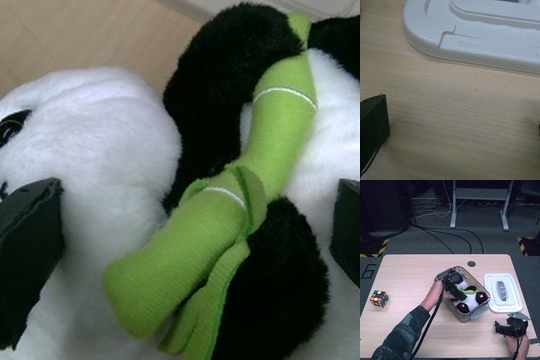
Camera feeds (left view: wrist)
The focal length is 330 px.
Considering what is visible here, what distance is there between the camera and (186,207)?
8.7 cm

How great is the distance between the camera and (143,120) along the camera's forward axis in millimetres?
105

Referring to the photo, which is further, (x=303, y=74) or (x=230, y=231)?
(x=303, y=74)

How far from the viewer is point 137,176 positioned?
0.322ft

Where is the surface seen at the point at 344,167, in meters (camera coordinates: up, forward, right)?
(0.004, 0.099, 0.049)

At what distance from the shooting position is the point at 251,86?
11.0 centimetres

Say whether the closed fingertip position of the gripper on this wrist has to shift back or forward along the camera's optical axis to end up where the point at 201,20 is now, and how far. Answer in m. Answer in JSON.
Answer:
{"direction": "forward", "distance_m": 0.125}

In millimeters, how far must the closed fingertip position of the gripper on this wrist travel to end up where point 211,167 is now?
13

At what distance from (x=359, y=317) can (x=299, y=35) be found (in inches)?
3.62

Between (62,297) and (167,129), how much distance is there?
0.200 feet

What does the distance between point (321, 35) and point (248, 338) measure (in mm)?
108

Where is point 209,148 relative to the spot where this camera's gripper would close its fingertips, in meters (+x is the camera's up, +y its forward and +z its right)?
(0.018, 0.003, 0.004)

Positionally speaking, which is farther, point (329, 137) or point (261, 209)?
point (329, 137)

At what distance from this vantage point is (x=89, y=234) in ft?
0.289

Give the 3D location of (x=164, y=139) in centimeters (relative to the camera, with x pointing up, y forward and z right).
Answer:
(1.3, 10.7, -0.5)

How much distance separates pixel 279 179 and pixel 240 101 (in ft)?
0.113

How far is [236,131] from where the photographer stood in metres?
0.116

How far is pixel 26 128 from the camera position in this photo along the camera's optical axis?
10.6 centimetres

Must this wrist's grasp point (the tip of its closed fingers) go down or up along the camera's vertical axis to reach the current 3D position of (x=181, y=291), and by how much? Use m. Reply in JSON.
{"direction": "down", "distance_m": 0.020}

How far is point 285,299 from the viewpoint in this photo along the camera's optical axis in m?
0.084

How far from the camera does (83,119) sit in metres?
0.101

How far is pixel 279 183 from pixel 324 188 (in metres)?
0.016

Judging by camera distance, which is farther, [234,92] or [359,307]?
[234,92]

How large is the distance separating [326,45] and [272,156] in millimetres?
59

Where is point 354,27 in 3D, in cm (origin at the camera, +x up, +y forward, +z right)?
(5.3, 11.4, 6.1)
